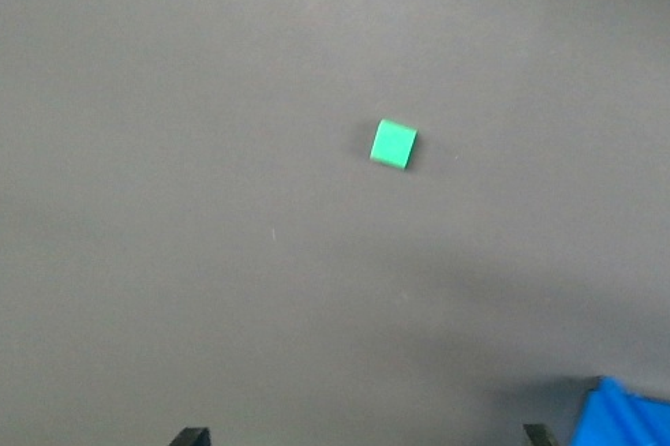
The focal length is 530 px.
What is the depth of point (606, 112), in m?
0.527
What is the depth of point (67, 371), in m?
0.634
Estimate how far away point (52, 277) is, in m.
0.603
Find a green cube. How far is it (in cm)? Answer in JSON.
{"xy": [395, 139], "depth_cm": 52.9}
